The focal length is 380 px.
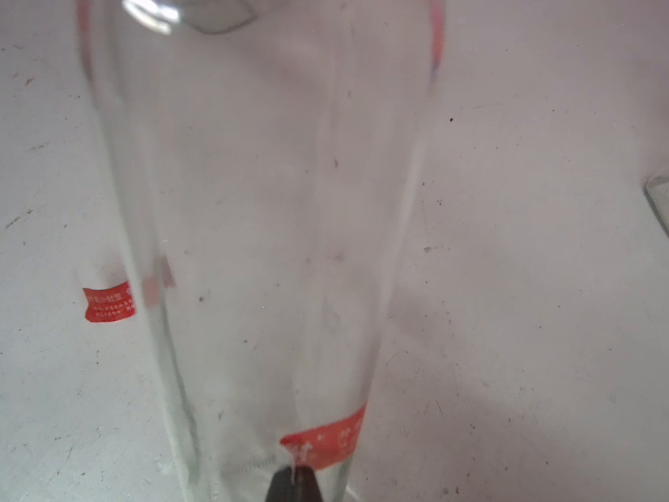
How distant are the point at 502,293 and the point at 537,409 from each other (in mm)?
64

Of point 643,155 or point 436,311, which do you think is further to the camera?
point 643,155

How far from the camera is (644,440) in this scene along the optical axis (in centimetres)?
22.3

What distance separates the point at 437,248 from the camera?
25.4 cm

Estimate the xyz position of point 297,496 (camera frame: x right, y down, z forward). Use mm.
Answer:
(-8, 49, 79)

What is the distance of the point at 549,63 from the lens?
338mm

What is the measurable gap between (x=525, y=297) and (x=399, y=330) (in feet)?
0.28

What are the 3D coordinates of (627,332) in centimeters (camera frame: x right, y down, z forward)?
(17.6, 4.7, 24.8)

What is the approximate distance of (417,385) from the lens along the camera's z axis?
217mm

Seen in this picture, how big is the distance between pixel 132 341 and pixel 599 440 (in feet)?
0.87

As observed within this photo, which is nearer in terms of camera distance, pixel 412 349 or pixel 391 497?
pixel 391 497

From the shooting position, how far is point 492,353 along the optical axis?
0.23 meters

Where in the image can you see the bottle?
[260,198]

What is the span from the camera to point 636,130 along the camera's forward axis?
0.32 metres

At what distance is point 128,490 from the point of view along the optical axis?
0.17m

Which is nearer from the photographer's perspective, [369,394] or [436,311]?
[369,394]

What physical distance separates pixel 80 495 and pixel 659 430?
31.1 centimetres

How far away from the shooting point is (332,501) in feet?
0.61
